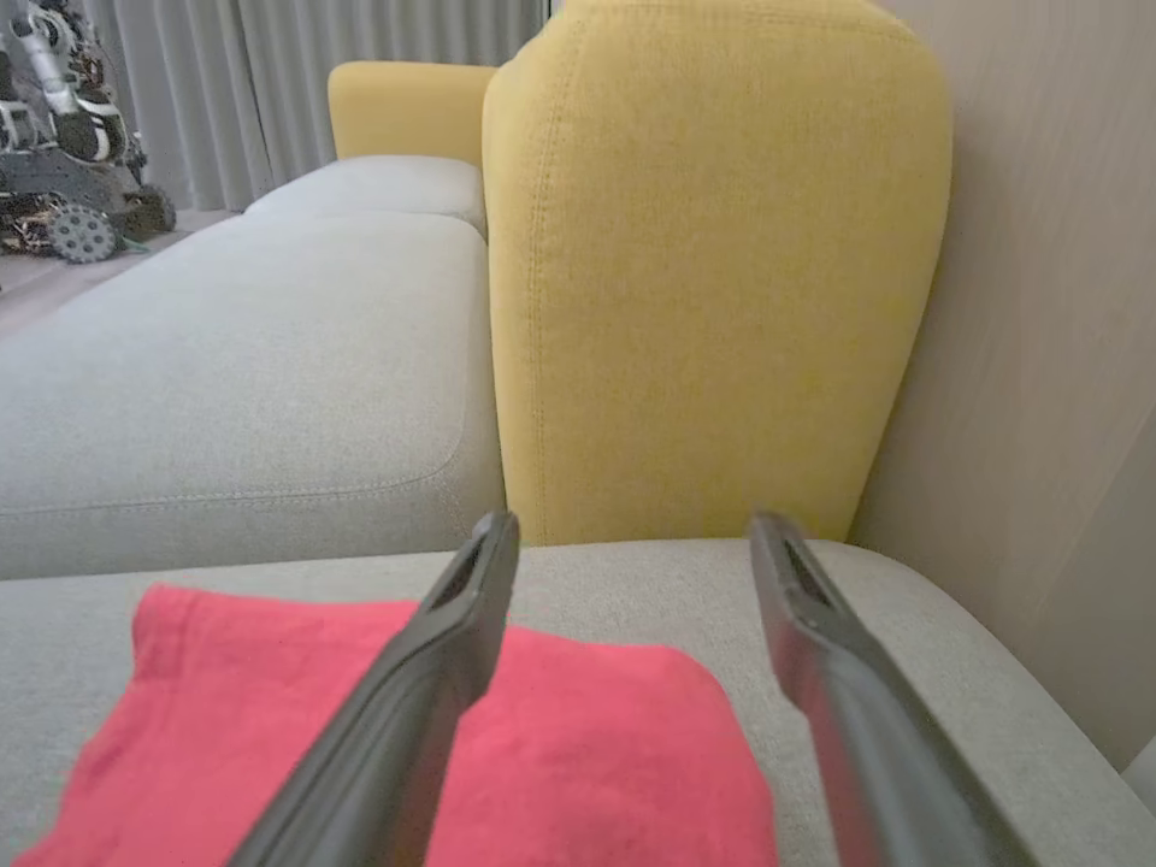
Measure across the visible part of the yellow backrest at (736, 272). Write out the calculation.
Real span ≈ 30.2 cm
Opposite edges: (490, 272), (932, 272)
Span in pixels = 932 - 490 = 442 px
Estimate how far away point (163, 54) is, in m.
2.62
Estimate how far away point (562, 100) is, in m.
0.33
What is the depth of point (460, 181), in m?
1.85
